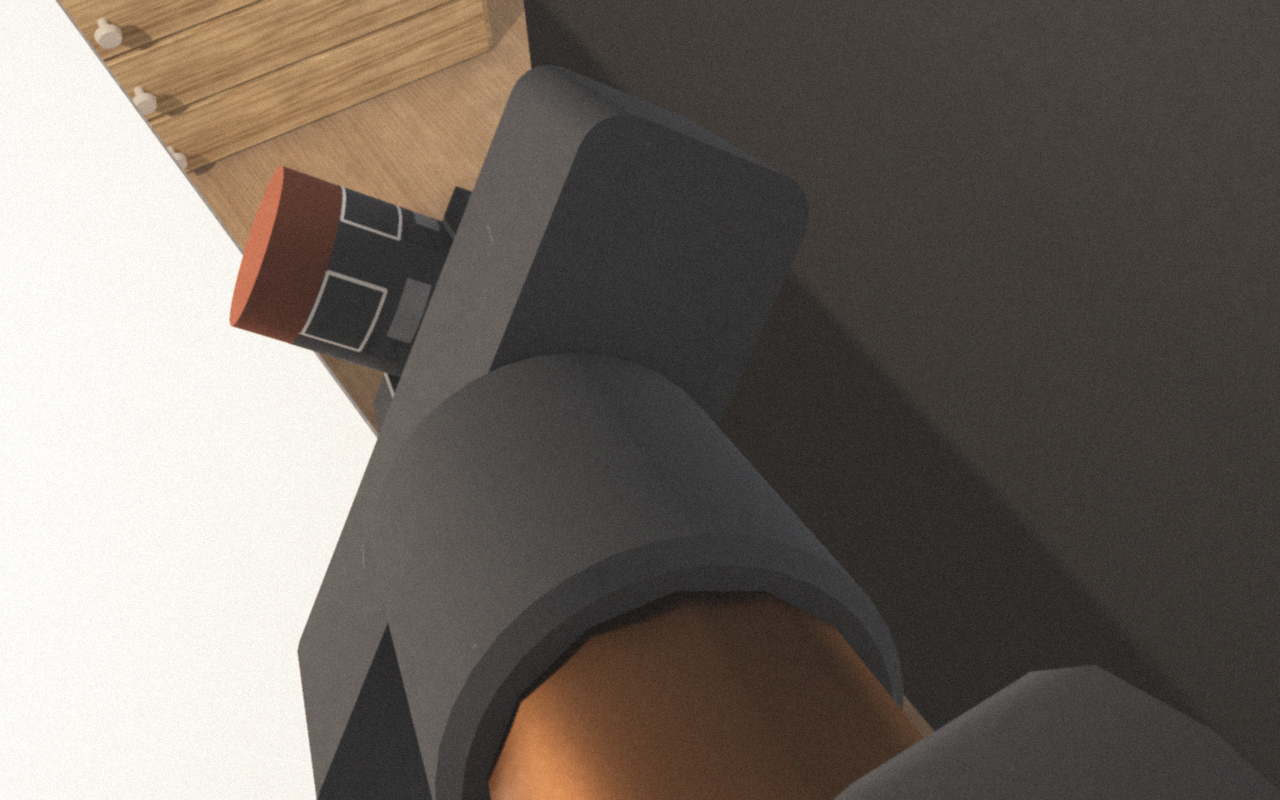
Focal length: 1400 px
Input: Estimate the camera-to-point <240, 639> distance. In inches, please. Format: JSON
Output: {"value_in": 26.1}
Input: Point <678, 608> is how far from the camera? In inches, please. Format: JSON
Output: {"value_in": 6.9}
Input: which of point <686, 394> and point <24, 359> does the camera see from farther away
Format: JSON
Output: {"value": "point <24, 359>"}
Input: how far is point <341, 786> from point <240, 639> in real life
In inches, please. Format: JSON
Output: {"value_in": 16.6}
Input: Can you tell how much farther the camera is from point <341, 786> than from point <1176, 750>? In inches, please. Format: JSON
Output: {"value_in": 5.8}
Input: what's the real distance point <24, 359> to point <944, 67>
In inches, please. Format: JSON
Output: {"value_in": 20.1}
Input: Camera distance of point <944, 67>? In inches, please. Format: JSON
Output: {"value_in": 29.9}
